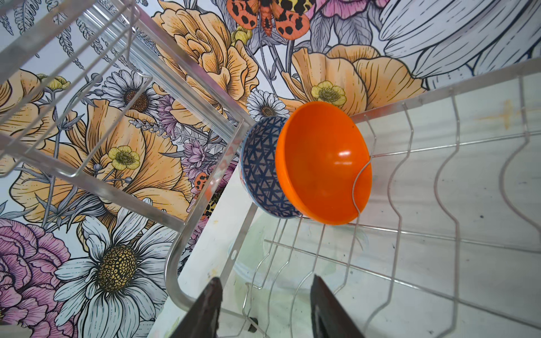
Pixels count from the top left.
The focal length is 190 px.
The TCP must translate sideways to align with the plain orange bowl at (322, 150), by 6.4 centimetres right.
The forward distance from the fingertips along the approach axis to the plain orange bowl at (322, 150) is 13.2 centimetres.
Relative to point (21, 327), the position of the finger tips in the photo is higher.
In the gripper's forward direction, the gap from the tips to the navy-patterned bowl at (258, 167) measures 12.6 centimetres.
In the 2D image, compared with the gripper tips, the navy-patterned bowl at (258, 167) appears higher.
